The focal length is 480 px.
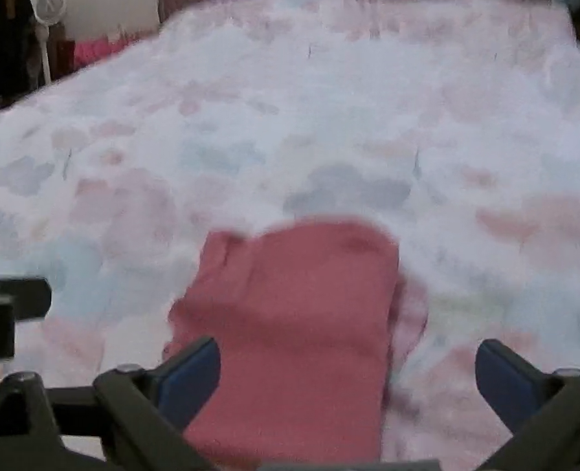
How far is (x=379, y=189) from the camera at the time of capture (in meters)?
0.657

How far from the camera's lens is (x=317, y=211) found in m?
0.627

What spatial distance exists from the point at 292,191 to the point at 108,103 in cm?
65.8

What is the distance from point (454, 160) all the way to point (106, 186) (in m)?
0.531

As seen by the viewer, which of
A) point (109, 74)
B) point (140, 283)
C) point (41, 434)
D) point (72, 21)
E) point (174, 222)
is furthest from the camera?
point (72, 21)

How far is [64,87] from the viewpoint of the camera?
51.51 inches

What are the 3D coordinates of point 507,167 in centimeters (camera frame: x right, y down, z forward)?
(33.7, -10.6, 69.7)

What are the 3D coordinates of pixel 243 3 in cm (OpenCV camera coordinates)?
(-21.8, -97.0, 187.7)

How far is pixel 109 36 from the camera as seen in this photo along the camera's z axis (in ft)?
7.886

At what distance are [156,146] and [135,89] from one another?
0.449 metres

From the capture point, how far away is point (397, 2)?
173.7 centimetres

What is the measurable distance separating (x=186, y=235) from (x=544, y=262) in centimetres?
41.8

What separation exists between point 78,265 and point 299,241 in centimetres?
26.3

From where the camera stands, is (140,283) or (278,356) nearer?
(278,356)

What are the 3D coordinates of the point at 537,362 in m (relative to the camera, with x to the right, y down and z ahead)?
(0.205, 0.108, 0.360)

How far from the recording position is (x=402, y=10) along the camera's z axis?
1.688m

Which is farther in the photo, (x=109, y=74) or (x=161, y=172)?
(x=109, y=74)

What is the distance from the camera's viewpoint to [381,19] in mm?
1690

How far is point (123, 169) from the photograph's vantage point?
73.7cm

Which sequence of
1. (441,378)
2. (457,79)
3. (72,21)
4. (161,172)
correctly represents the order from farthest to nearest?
(72,21) > (457,79) > (161,172) > (441,378)

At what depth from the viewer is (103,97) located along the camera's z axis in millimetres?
1141

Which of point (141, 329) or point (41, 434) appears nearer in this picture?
point (41, 434)

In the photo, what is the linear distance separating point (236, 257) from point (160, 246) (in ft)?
0.456
